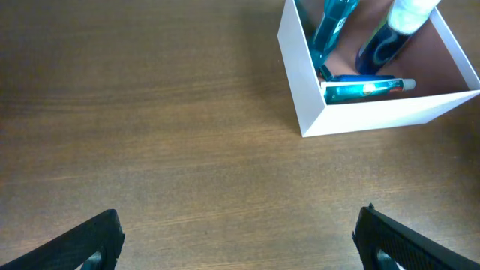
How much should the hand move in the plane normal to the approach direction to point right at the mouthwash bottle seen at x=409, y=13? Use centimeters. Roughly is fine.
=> 21 centimeters to the right and 8 centimeters up
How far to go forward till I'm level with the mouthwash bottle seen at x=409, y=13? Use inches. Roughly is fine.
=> 10 inches
